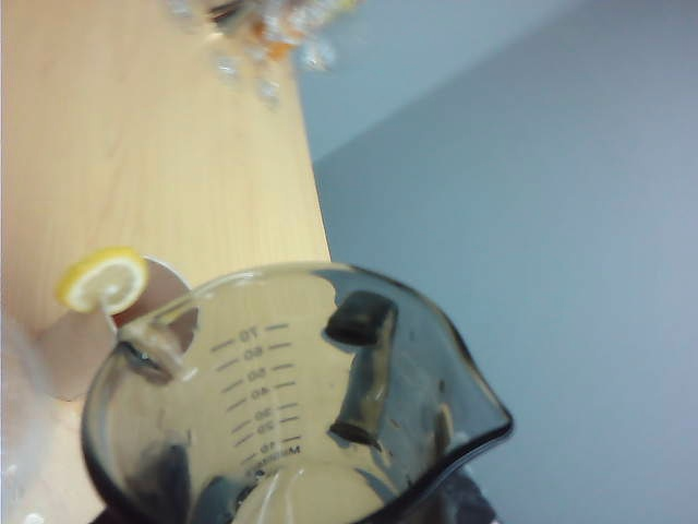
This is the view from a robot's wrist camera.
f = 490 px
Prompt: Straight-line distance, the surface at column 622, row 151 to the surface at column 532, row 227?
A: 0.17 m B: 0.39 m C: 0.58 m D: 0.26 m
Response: B

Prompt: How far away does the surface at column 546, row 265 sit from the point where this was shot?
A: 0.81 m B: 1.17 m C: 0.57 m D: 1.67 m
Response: D

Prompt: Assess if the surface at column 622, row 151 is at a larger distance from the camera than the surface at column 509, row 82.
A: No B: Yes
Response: A

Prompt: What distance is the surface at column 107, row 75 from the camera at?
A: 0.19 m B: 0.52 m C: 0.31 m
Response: B

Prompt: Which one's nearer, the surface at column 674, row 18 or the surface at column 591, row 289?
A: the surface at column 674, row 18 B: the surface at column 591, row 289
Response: B

